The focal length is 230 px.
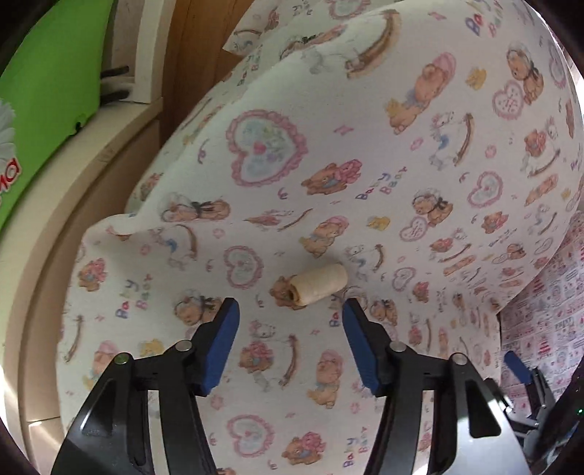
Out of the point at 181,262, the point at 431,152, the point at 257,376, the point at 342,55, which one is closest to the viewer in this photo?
the point at 342,55

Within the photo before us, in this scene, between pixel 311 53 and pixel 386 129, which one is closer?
pixel 311 53

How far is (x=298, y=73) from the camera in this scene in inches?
2.51

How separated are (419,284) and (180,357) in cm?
26.0

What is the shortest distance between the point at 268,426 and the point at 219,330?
0.100 m

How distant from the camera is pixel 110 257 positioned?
0.137m

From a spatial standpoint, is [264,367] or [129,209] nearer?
[264,367]

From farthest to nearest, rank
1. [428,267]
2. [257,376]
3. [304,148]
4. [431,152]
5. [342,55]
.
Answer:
[428,267], [257,376], [431,152], [304,148], [342,55]

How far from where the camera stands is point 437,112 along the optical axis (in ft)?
0.266

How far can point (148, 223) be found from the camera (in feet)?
0.355

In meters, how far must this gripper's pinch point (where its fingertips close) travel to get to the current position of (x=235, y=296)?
0.053

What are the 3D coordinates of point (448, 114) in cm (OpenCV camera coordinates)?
(8.5, -6.9, 8.3)

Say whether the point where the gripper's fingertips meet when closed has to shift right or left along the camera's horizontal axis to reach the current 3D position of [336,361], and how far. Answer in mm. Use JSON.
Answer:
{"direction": "right", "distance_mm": 38}

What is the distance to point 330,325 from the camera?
17.8 centimetres

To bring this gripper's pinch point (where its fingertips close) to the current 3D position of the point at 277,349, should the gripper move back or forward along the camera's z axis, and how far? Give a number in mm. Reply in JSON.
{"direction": "forward", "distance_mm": 23}

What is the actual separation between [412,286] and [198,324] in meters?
0.228

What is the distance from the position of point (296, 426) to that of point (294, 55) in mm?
216

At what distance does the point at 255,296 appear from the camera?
17.0 cm

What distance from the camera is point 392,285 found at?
22.5 centimetres

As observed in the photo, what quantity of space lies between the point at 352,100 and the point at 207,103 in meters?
0.152

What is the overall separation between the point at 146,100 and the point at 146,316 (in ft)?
0.883

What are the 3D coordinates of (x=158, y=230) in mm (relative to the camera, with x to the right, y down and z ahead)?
(-108, -11, 161)

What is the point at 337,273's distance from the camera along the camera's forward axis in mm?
182

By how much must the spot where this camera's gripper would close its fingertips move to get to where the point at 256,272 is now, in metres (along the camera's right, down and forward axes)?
(-0.027, -0.012, 0.049)

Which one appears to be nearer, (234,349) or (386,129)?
(386,129)

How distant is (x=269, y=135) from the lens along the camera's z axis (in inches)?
3.08

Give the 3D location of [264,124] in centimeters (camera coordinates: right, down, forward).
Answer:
(-1.0, -4.5, 7.5)
